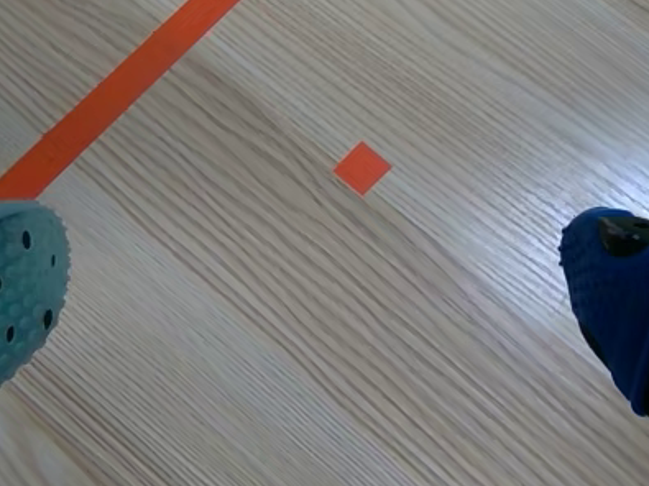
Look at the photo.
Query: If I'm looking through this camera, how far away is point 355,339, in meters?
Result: 0.283 meters.
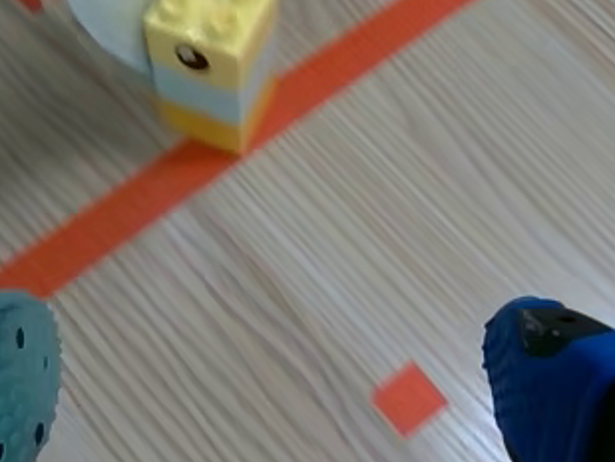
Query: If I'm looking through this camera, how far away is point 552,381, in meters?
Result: 0.106 meters.
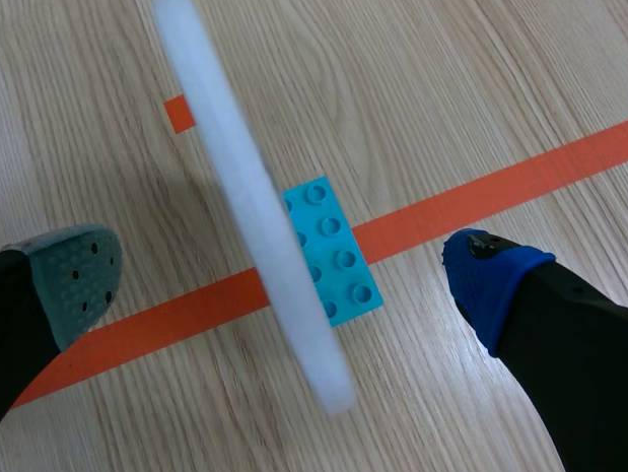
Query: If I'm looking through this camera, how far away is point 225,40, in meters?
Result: 0.220 meters.
